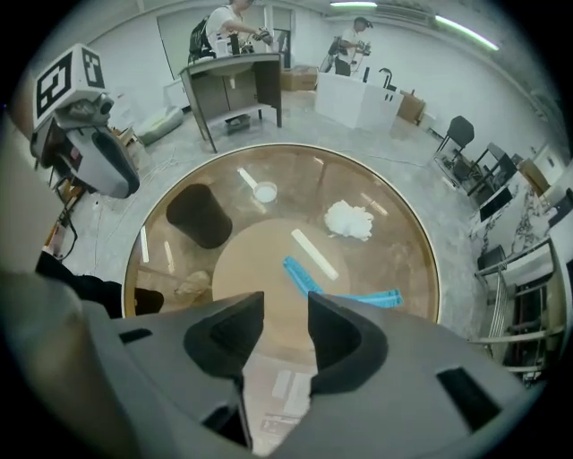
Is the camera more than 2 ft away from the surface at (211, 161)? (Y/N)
N
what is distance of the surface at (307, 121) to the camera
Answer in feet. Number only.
4.4
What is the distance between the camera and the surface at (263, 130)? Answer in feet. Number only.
4.0
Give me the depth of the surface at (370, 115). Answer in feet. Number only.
4.0
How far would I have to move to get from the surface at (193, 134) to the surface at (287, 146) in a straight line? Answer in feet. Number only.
5.9
